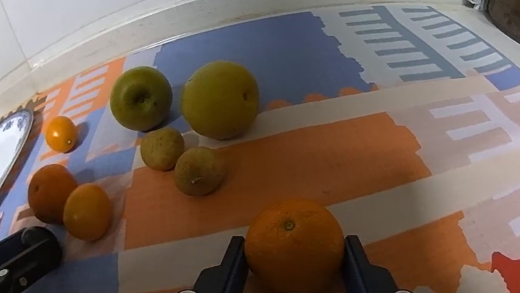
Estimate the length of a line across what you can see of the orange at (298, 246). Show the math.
Actual span ≈ 3.6 cm
Opposite edges: (245, 244), (343, 249)
Apparent span = √((343 − 245)² + (249 − 244)²) = 98 px
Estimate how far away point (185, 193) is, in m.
0.145
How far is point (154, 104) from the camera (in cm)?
18.0
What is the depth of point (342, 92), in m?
0.205
